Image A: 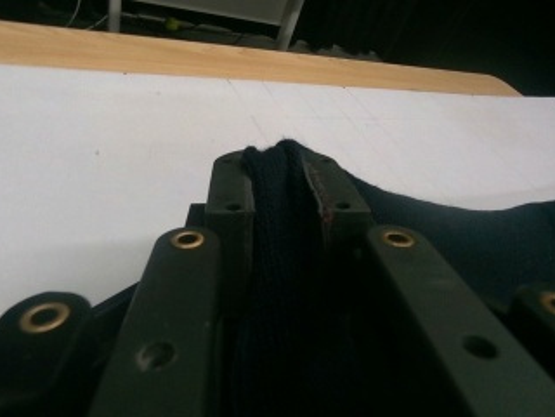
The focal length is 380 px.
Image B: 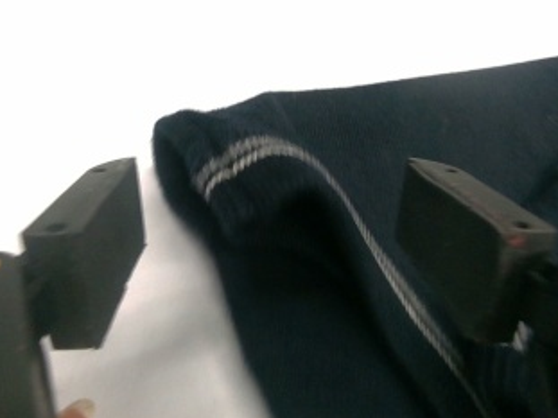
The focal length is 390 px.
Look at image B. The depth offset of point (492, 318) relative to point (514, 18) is -0.236 m.
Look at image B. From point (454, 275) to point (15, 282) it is 0.087 m.
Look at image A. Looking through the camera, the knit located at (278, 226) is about 0.097 m away.
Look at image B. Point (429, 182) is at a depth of 0.098 m.
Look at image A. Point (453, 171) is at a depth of 0.317 m.
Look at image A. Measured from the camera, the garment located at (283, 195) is 0.103 m away.
